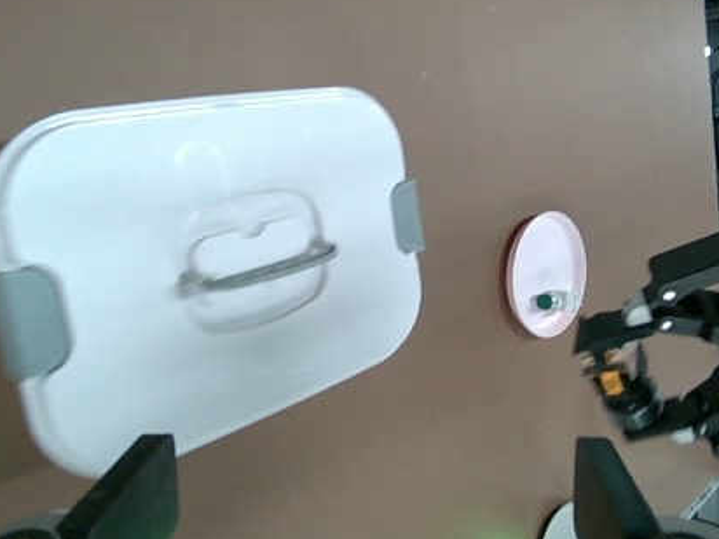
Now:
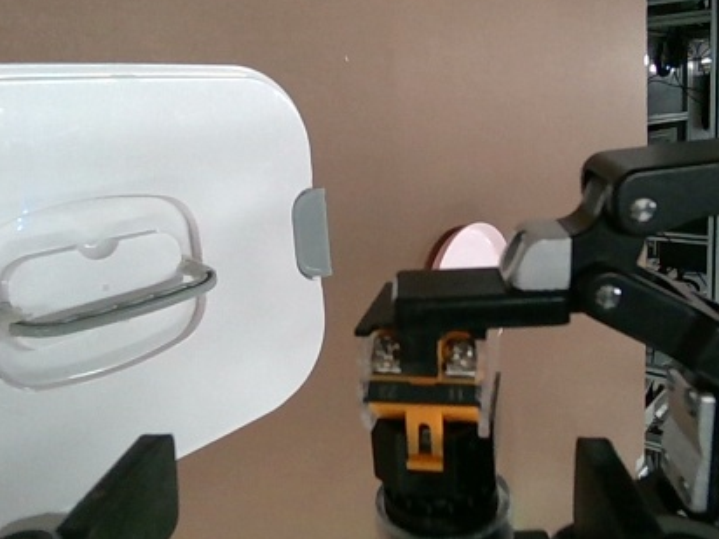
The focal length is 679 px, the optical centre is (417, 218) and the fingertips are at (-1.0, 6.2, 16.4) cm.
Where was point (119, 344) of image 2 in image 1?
[271, 302]
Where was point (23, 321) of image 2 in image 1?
[206, 283]
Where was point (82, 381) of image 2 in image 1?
[248, 328]
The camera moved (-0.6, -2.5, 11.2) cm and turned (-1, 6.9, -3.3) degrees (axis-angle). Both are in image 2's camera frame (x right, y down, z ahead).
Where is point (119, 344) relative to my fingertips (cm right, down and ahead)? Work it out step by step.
Match in image 1: (271, 302)
Lens distortion: small
Corrected for the turn = (271, 302) rotated by (1, -6.9, 3.3) degrees = (179, 281)
Shift in y = 281 − 344 = -63 px
Pixels from centre = 281 − 218 = 63 px
Depth = (focal length × move down − pixels from centre × move ahead) ÷ shift = (679 × (-2.5) − 63 × 11.2) ÷ (-63) = (-1697.5 − 705.6) ÷ (-63) = -2403.1 ÷ (-63) = 38.1 cm
Right of the camera = (x − centre x) × depth ÷ focal length = (119 − 417) × 38.1 ÷ 679 = -16.7 cm
Down from the camera = (y − centre y) × depth ÷ focal length = (344 − 218) × 38.1 ÷ 679 = 7.1 cm
Offset = (right, down, depth) − fingertips = (-16.7, 7.1, 38.1) − (-1.0, 6.2, 16.4) = (-15.7, 0.9, 21.7) cm
Would the fingertips close on that exact spot? no
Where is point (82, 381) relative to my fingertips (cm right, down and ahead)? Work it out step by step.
Match in image 1: (248, 328)
Lens distortion: small
Corrected for the turn = (248, 328) rotated by (1, -6.9, 3.3) degrees = (153, 307)
Shift in y = 307 − 381 = -74 px
Pixels from centre = 307 − 218 = 89 px
Depth = (focal length × move down − pixels from centre × move ahead) ÷ shift = (679 × (-2.5) − 89 × 11.2) ÷ (-74) = (-1697.5 − 996.8) ÷ (-74) = -2694.3 ÷ (-74) = 36.4 cm
Right of the camera ≈ -18.2 cm
Down from the camera ≈ 8.8 cm
Offset = (right, down, depth) − fingertips = (-18.2, 8.8, 36.4) − (-1.0, 6.2, 16.4) = (-17.2, 2.6, 20.0) cm
Would the fingertips close on that exact spot? no
